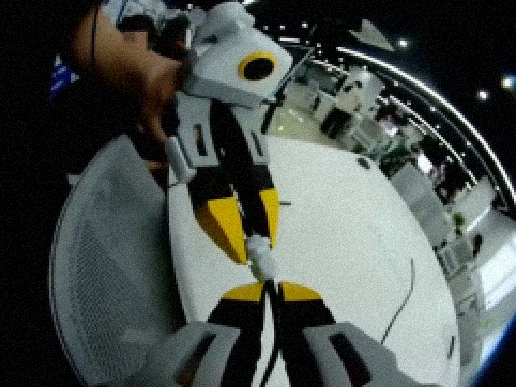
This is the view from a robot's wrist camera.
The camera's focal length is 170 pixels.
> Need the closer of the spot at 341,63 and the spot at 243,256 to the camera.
The spot at 243,256
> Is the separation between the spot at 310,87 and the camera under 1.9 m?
No
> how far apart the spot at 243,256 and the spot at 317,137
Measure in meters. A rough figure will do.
3.2 m
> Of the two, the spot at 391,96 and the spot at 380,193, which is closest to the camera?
The spot at 380,193
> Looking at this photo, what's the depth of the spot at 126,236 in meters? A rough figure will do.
0.2 m
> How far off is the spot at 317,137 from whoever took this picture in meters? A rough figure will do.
2.9 m
